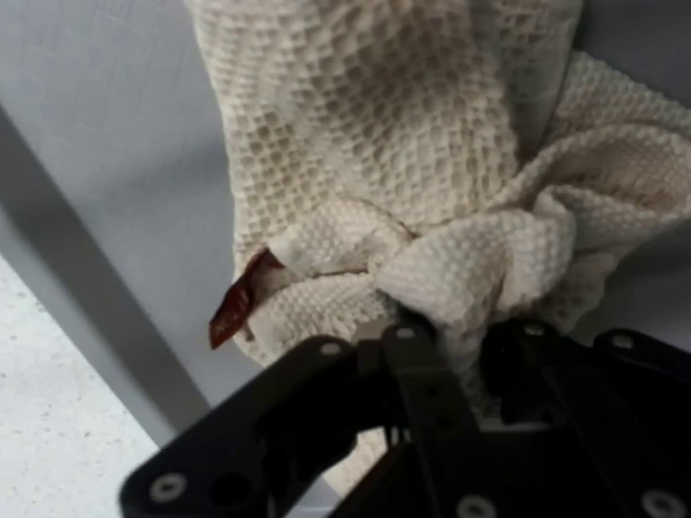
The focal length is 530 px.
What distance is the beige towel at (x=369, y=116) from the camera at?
0.131m
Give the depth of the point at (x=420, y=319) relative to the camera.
0.136m
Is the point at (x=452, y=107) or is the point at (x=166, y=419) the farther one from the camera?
the point at (x=166, y=419)
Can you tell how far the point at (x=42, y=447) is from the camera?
0.241m
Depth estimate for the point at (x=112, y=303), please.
0.182m
